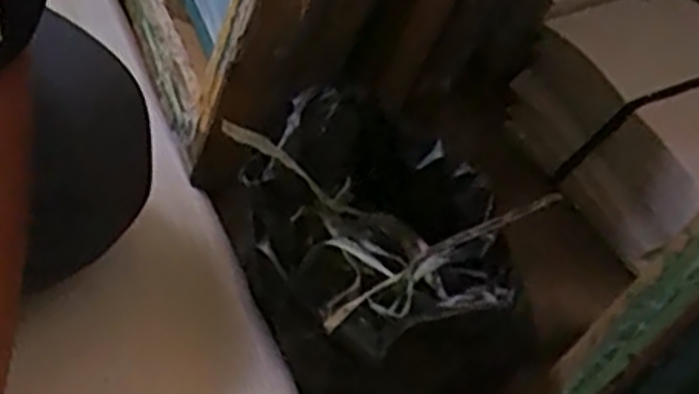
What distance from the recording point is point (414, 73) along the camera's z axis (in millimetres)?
638

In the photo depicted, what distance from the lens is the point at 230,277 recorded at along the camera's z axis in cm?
55.0

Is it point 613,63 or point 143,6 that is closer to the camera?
point 613,63

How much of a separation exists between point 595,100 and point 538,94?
5.2 centimetres

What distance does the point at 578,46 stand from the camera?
62.0 centimetres

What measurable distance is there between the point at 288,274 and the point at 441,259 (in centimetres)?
8.9

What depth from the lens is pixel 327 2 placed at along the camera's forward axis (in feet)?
1.767

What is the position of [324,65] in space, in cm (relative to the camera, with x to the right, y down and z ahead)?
(-1.7, -8.7, 58.0)

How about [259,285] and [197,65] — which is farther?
[197,65]

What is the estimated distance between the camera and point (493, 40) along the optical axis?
64.5cm

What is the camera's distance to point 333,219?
0.500m

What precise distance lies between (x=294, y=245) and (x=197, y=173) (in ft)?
0.373

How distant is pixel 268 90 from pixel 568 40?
0.220 metres

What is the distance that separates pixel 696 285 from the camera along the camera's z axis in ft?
1.271

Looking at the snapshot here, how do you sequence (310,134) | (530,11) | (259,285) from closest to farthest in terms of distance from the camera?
(310,134), (259,285), (530,11)

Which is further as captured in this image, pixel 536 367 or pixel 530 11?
pixel 530 11

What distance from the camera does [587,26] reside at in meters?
0.631

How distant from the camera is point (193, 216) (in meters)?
0.578

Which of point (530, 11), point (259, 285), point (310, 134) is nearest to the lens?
point (310, 134)

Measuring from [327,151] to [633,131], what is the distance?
218 millimetres

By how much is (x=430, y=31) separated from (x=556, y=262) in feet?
0.642

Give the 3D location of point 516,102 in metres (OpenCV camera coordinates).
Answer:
(0.126, -0.072, 0.671)

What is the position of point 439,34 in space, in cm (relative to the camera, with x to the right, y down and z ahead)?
(6.4, -11.6, 63.3)
